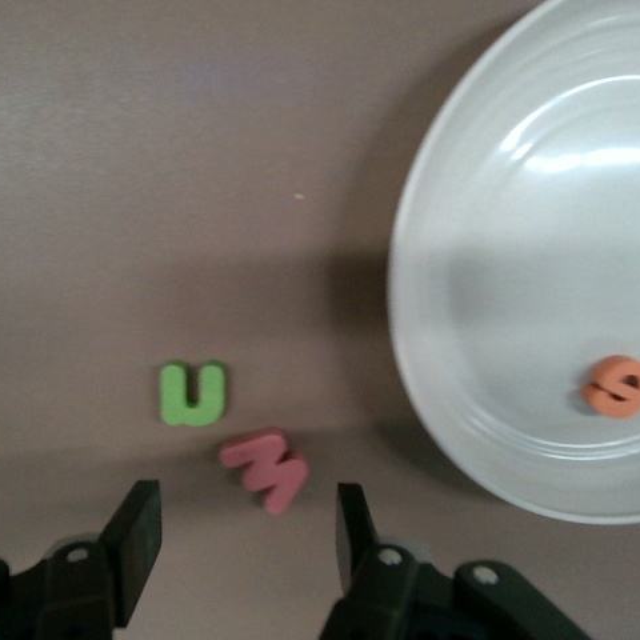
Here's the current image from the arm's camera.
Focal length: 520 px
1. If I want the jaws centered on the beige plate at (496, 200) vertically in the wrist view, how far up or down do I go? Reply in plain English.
Nudge it 10.1 centimeters up.
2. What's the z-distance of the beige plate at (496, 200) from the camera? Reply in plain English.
Somewhere near 18.9 centimeters.
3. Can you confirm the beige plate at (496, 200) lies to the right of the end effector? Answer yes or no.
Yes
